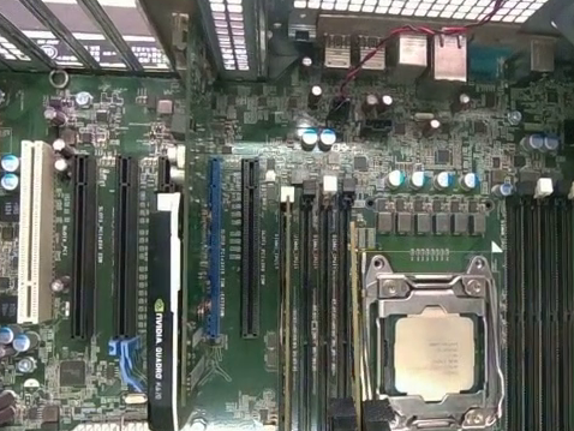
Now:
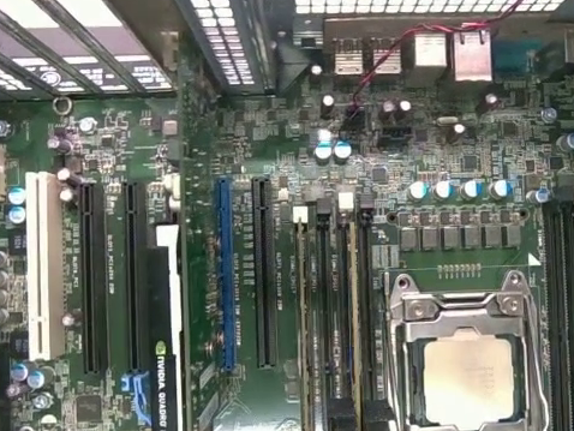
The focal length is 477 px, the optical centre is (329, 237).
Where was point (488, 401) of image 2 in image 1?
[451, 374]
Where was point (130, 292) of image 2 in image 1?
[119, 261]
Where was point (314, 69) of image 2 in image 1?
[304, 60]
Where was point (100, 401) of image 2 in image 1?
[84, 367]
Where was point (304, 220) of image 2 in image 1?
[291, 199]
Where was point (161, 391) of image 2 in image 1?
[158, 346]
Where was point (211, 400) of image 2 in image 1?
[200, 361]
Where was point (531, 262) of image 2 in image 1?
[494, 249]
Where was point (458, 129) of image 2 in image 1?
[434, 124]
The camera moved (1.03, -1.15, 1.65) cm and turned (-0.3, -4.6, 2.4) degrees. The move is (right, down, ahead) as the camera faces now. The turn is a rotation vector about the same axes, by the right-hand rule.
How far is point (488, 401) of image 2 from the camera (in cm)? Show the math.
Same point in image 1: (451, 374)
Lens distortion: small
Corrected for the turn = (451, 374) rotated by (0.3, 4.6, -2.4) degrees = (498, 368)
Disparity in y = 368 - 401 = -33 px
Pixels from centre = 368 - 237 = 131 px
Depth = (focal length * move down - pixels from centre * move ahead) / disparity = (477 * (-1.15) - 131 * 1.65) / (-33) = (-548.55 - 216.15) / (-33) = -764.7 / (-33) = 23.2 cm
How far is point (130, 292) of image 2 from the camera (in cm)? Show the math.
Same point in image 1: (119, 261)
Lens distortion: small
Corrected for the turn = (119, 261) rotated by (0.3, 4.6, -2.4) degrees = (164, 266)
Disparity in x = 164 - 130 = 34 px
Pixels from centre = 164 - 329 = -165 px
Depth = (focal length * move right - pixels from centre * move ahead) / disparity = (477 * 1.03 - (-165) * 1.65) / 34 = (491.31 - (-272.25)) / 34 = 763.56 / 34 = 22.5 cm
